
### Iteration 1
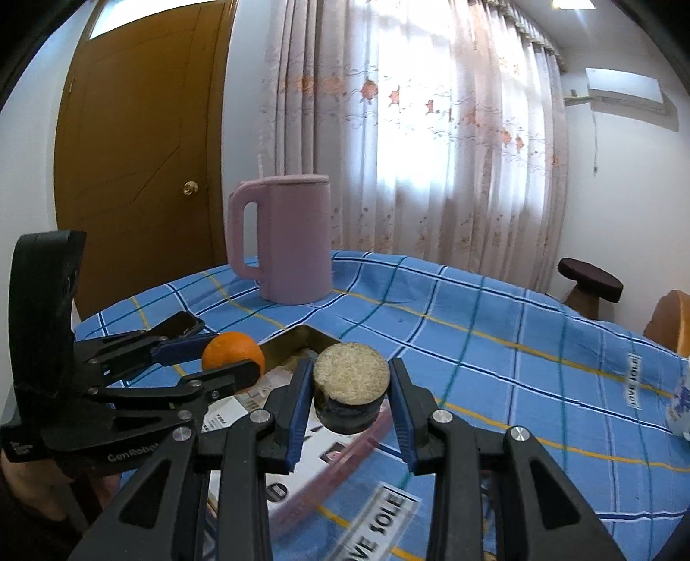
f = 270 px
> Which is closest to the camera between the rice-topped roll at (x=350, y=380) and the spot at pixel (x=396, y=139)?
the rice-topped roll at (x=350, y=380)
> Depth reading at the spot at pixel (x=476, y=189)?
about 123.5 centimetres
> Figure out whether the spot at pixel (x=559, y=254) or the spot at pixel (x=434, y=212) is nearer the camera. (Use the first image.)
the spot at pixel (x=434, y=212)
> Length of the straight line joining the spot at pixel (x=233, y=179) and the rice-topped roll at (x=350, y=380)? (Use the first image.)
about 104.3 centimetres

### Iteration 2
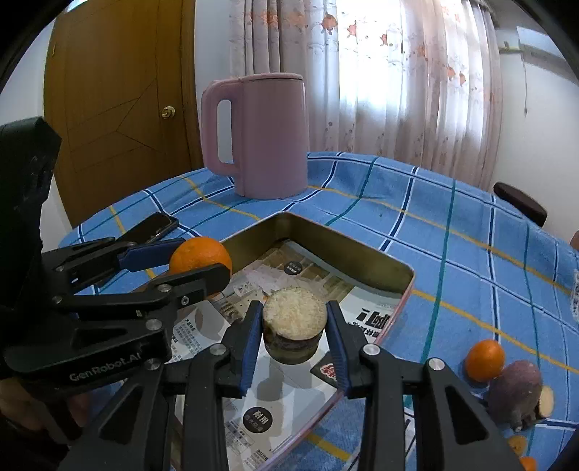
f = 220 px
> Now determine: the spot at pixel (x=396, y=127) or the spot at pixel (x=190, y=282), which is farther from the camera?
the spot at pixel (x=396, y=127)
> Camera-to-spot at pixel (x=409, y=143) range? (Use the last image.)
about 108.0 centimetres
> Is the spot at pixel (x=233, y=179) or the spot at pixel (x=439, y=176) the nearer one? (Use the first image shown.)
the spot at pixel (x=233, y=179)
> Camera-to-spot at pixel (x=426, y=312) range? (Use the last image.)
about 16.9 centimetres
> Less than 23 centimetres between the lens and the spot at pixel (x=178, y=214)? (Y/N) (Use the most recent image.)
N
